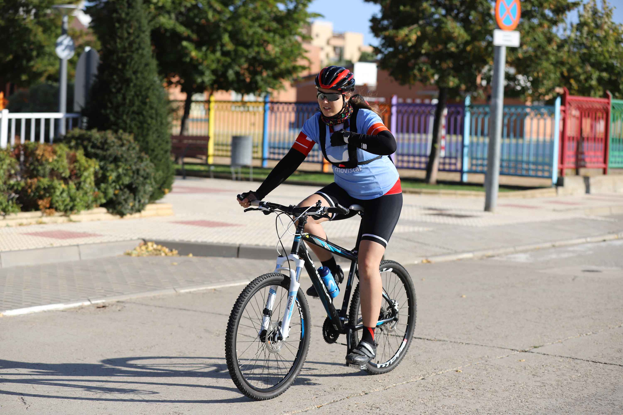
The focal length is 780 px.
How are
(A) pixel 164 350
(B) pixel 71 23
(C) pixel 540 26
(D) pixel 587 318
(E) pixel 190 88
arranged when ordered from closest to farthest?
(A) pixel 164 350
(D) pixel 587 318
(C) pixel 540 26
(E) pixel 190 88
(B) pixel 71 23

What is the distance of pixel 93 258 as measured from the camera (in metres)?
8.72

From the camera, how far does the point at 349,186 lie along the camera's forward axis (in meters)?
4.62

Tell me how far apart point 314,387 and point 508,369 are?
1287 mm

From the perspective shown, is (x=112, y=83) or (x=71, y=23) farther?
(x=71, y=23)

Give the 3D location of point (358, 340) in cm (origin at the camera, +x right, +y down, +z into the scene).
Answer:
(29, 81, 475)

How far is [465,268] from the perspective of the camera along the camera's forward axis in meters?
8.95

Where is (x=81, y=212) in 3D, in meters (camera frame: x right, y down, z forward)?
(-3.14, 0.08, 10.70)

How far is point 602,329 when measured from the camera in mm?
6027

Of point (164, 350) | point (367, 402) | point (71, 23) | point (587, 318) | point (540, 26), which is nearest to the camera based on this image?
point (367, 402)

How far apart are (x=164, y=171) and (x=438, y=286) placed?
5889mm

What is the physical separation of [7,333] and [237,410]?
236 cm

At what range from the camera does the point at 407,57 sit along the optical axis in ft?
61.3

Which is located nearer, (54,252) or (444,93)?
(54,252)

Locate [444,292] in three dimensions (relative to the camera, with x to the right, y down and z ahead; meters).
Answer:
(1.29, 0.82, 7.55)

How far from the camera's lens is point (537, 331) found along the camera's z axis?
596cm

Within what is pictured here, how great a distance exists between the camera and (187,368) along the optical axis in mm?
4902

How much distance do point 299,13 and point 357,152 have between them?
2015 cm

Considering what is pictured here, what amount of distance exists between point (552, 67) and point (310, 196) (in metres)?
15.1

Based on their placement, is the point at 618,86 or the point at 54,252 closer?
the point at 54,252

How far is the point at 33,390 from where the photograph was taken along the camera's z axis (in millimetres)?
4406

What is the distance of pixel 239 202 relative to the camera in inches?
170

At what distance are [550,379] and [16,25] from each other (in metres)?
29.9
